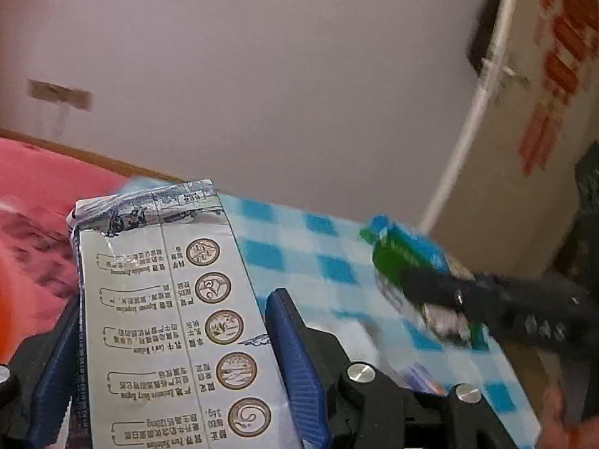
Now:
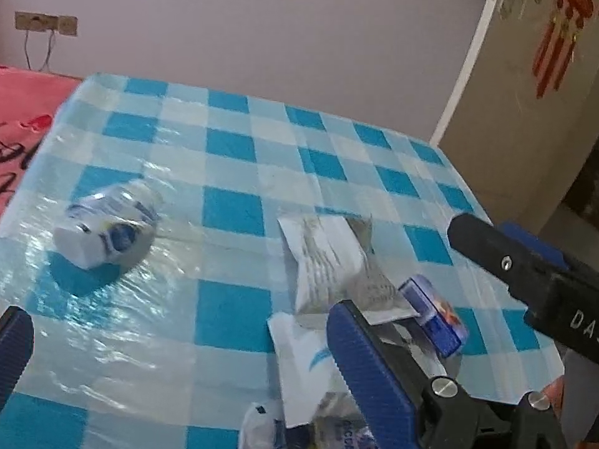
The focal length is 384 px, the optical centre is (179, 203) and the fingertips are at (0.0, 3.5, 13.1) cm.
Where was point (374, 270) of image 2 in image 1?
[383, 362]
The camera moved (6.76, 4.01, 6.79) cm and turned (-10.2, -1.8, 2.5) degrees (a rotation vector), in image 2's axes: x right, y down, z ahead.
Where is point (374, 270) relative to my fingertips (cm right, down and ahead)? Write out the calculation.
Same point in image 1: (383, 362)
Lens distortion: too large to triangulate
Estimated depth ≈ 24.8 cm
Right of the camera ≈ 14.1 cm
Down from the camera ≈ 4.9 cm
From the fingertips = (right, down, depth) - fingertips = (14.1, 4.9, 24.8) - (0.0, 3.5, 13.1) = (14.1, 1.4, 11.7) cm
Between the fingers? no
